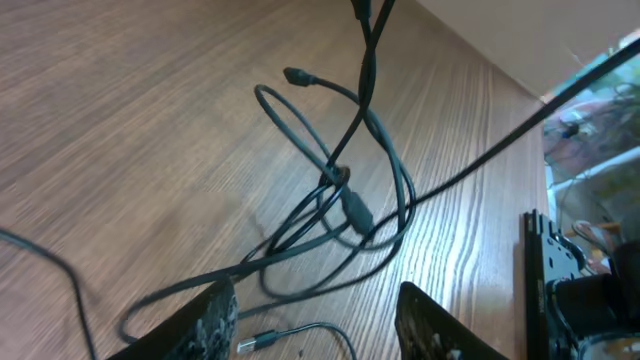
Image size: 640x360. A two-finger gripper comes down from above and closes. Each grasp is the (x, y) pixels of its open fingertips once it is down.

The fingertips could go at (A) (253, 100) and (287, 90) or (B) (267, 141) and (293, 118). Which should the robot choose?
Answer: B

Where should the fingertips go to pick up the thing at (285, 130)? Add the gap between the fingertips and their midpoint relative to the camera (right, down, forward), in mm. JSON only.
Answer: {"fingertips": [[245, 118], [290, 111]], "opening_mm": 58, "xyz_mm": [-58, -74, 364]}

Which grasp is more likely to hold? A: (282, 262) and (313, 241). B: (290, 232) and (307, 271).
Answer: B

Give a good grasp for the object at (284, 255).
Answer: [[284, 239], [296, 269]]

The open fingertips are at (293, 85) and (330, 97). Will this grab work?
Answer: No

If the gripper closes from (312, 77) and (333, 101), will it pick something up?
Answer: Yes

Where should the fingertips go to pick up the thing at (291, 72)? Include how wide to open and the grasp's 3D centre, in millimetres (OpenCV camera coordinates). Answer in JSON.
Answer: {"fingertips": [[316, 72], [323, 104]], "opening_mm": 54, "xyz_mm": [-1, -119, 416]}

